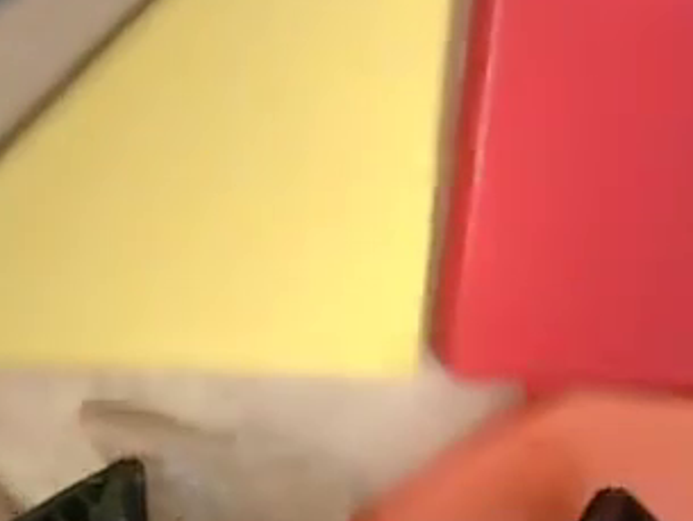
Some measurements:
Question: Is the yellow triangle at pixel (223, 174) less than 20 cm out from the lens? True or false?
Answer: True

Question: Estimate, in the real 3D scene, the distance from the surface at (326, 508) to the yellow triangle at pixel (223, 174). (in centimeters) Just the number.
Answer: 4.7

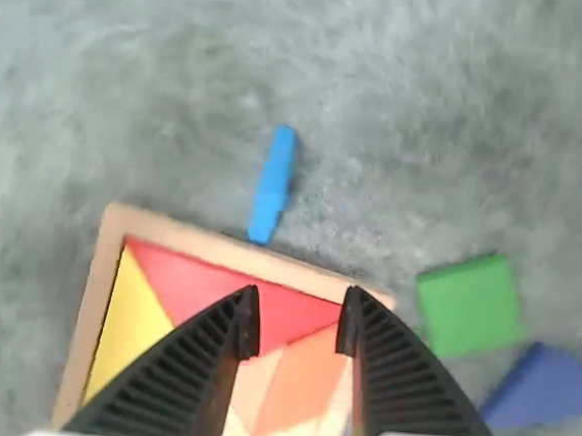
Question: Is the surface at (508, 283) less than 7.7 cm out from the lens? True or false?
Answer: False

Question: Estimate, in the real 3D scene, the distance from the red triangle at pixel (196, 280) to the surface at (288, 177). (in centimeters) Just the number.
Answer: 5.7

